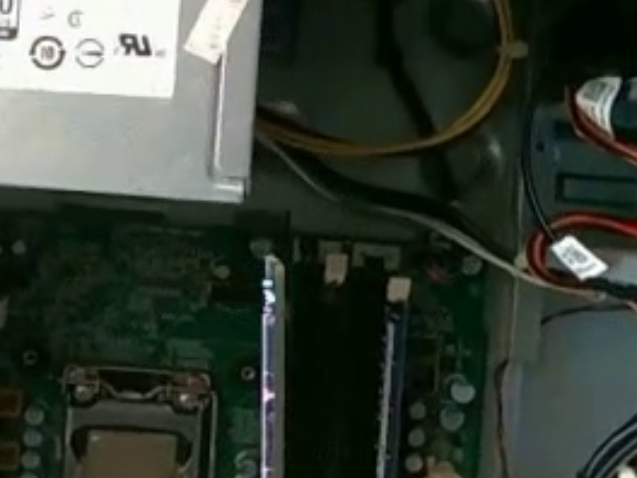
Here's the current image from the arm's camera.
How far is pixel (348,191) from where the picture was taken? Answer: 32.8cm
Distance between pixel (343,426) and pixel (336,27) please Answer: 13.8cm
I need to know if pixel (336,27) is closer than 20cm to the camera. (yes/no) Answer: no
